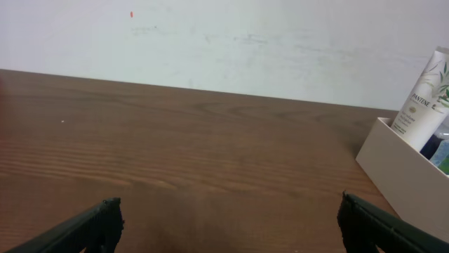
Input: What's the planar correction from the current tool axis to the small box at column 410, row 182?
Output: 24.9 centimeters right and 12.8 centimeters down
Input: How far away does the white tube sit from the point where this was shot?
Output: 31.1 centimeters
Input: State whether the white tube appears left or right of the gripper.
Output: Right
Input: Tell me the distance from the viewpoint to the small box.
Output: 30.3 centimeters
